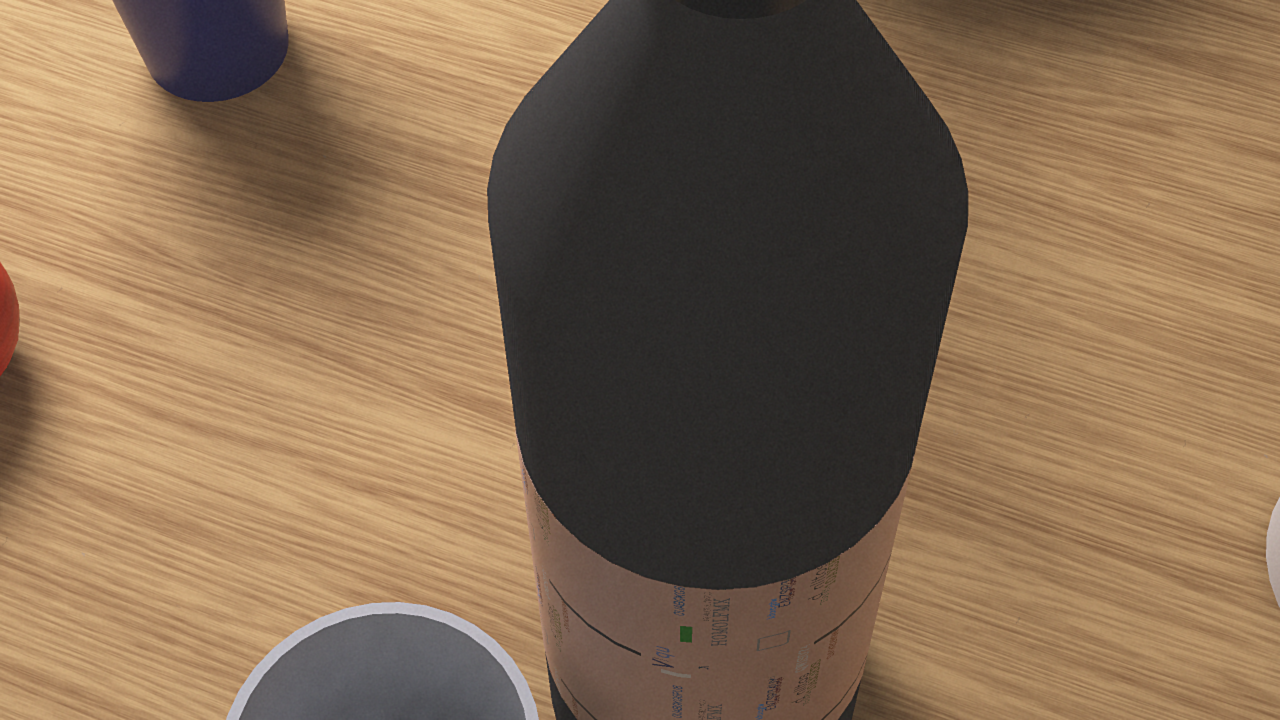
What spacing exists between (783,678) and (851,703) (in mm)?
73

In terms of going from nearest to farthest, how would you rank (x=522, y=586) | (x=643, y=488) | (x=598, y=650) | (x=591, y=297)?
(x=591, y=297) → (x=643, y=488) → (x=598, y=650) → (x=522, y=586)

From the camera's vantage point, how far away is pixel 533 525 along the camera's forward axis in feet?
1.39

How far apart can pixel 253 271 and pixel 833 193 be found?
35.0 centimetres

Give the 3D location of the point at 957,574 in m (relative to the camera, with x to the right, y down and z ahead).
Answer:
(0.094, 0.064, 0.558)

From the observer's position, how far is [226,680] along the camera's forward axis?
1.781ft

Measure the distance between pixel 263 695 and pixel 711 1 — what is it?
25.1cm

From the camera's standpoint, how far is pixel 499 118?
0.65 metres

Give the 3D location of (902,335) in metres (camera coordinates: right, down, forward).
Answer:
(0.046, -0.004, 0.327)

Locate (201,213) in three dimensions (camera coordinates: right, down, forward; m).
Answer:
(-0.147, -0.049, 0.631)

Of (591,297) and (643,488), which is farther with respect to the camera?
(643,488)

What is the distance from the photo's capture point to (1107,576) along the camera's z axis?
55.8 centimetres

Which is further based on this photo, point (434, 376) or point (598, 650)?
point (434, 376)

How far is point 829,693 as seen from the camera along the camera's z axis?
1.524 ft

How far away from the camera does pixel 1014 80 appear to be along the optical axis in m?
0.66

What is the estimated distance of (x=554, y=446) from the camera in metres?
0.37

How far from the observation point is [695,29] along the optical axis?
287mm

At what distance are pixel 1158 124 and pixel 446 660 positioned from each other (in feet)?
1.05

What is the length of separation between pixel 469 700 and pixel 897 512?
6.00 inches

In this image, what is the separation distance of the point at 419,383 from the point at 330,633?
13.9 cm

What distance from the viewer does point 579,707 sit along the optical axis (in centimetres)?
48.3

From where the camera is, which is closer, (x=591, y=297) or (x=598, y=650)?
(x=591, y=297)

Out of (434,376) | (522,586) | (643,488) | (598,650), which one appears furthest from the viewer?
(434,376)
